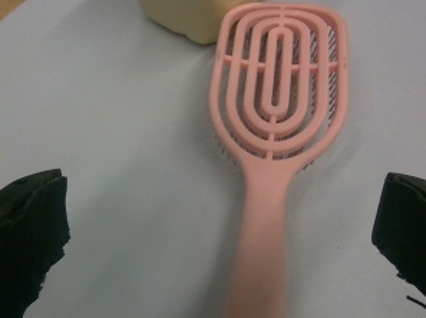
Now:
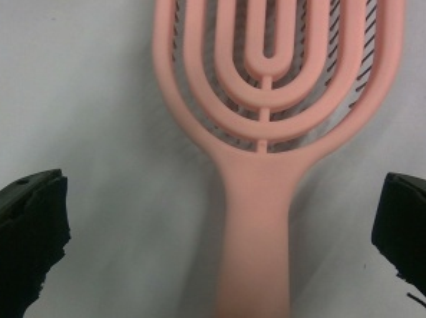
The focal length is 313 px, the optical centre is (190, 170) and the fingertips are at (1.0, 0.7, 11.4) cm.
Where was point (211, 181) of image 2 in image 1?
[235, 184]
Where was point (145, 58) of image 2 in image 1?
[195, 109]
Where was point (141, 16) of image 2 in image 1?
[195, 85]
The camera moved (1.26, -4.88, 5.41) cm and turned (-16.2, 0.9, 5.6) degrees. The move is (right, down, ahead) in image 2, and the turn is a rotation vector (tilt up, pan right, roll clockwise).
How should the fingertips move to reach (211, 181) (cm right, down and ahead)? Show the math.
In image 1: (235, 184)
Lens distortion: small
Without the rotation = (235, 184) rotated by (16.2, -0.9, -5.6) degrees = (228, 90)
Parallax in y = 90 − 181 = -91 px
Pixels from centre = 90 − 170 = -80 px
Depth = (focal length × move down − pixels from centre × move ahead) / parallax = (313 × (-4.88) − (-80) × 5.41) / (-91) = (-1527.44 − (-432.8)) / (-91) = -1094.64 / (-91) = 12.0 cm
Right of the camera = (x − centre x) × depth / focal length = (211 − 190) × 12.0 / 313 = 0.8 cm
Down from the camera = (y − centre y) × depth / focal length = (181 − 170) × 12.0 / 313 = 0.4 cm
Offset = (right, down, depth) − fingertips = (0.8, 0.4, 12.0) − (1.0, 0.7, 11.4) = (-0.2, -0.3, 0.6) cm
If I closed now, would that point be between the fingertips? maybe
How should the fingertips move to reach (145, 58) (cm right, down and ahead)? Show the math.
In image 1: (195, 109)
Lens distortion: small
Without the rotation = (195, 109) rotated by (16.2, -0.9, -5.6) degrees = (179, 9)
Parallax in y = 9 − 58 = -49 px
Pixels from centre = 9 − 170 = -161 px
Depth = (focal length × move down − pixels from centre × move ahead) / parallax = (313 × (-4.88) − (-161) × 5.41) / (-49) = (-1527.44 − (-871.01)) / (-49) = -656.43 / (-49) = 13.4 cm
Right of the camera = (x − centre x) × depth / focal length = (145 − 190) × 13.4 / 313 = -1.9 cm
Down from the camera = (y − centre y) × depth / focal length = (58 − 170) × 13.4 / 313 = -4.8 cm
Offset = (right, down, depth) − fingertips = (-1.9, -4.8, 13.4) − (1.0, 0.7, 11.4) = (-2.9, -5.5, 2.0) cm
If I closed now, would that point be between the fingertips? no
